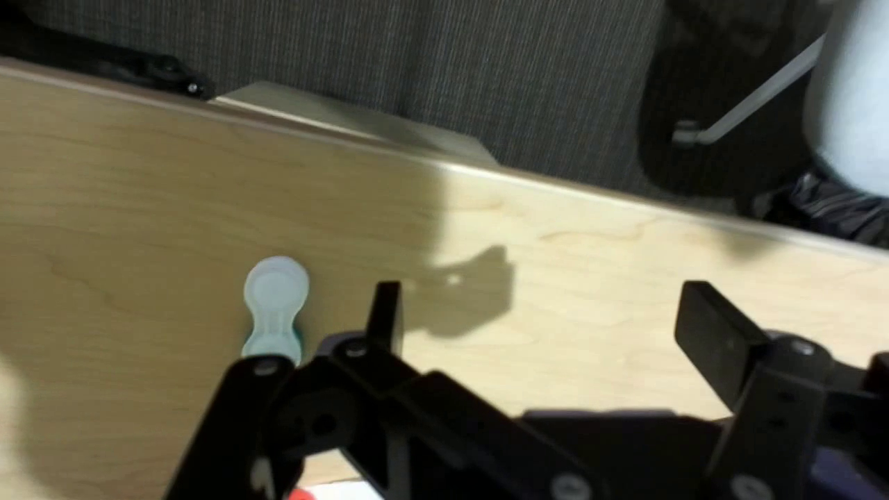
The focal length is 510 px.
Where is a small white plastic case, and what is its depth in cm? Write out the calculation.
Pixel: (276, 285)
Opposite edges: (247, 306), (299, 311)
Apparent span = √((299 − 247)² + (311 − 306)²) = 52 px
Actual span ≈ 2.6 cm
Depth = focal length × actual span / apparent span = 510 × 2.6 / 52 = 25.5 cm
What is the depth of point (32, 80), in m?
0.217
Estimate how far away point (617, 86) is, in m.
1.003
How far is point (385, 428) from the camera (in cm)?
9.7
